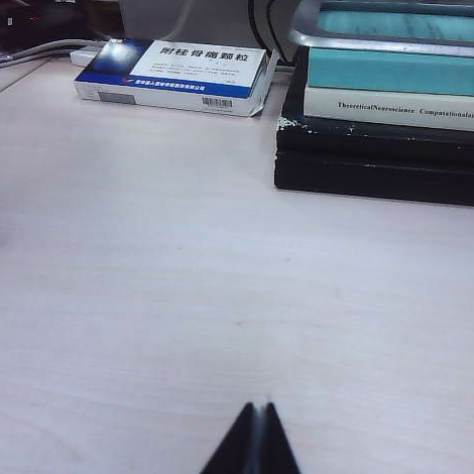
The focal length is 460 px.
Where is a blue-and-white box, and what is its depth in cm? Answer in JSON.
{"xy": [207, 78], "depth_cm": 48.0}
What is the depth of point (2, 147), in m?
0.402
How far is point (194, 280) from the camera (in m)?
0.284
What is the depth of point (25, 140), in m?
0.414
